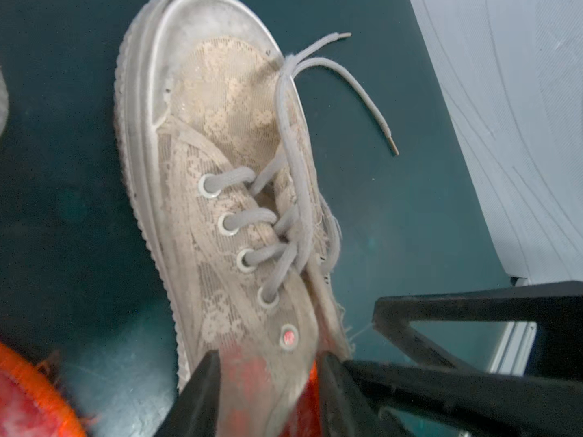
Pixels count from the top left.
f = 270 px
**How far is the shoe at (247, 318) from where the fingertips are? Report lengths in inches. Reply in plain English.**
The shoe at (247, 318) sits 0.8 in from the gripper's fingertips.

